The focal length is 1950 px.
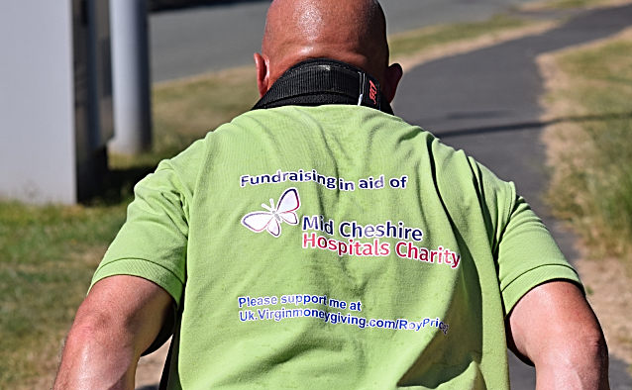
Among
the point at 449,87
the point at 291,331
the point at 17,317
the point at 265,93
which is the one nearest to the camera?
the point at 291,331

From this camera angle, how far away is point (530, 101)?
24430 mm

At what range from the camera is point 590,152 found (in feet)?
54.2

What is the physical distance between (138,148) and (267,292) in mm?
15919

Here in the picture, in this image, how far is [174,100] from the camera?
84.9ft

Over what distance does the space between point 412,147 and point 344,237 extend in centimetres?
37

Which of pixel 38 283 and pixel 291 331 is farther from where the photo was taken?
pixel 38 283

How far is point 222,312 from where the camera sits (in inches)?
134

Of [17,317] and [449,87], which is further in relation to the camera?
[449,87]

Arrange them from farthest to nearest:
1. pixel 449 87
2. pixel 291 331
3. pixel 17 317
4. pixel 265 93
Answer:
pixel 449 87 > pixel 17 317 > pixel 265 93 > pixel 291 331

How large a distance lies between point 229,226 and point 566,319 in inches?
24.1

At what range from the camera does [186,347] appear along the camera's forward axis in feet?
11.2

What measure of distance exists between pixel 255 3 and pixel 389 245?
1738 inches

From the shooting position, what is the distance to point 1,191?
15.0 meters

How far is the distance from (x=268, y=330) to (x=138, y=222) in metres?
0.36

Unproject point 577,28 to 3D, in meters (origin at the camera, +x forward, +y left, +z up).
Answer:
(39.39, -5.27, 3.37)

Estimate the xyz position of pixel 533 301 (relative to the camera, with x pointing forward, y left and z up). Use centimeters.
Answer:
(349, -39, -19)

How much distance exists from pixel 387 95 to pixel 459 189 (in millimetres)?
733

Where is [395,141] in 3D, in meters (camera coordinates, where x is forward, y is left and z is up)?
(3.73, -0.15, 0.10)

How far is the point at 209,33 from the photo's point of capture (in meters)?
38.6

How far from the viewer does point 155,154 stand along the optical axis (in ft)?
62.6

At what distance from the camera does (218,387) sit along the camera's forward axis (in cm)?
328

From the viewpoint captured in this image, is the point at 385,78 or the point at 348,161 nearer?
the point at 348,161
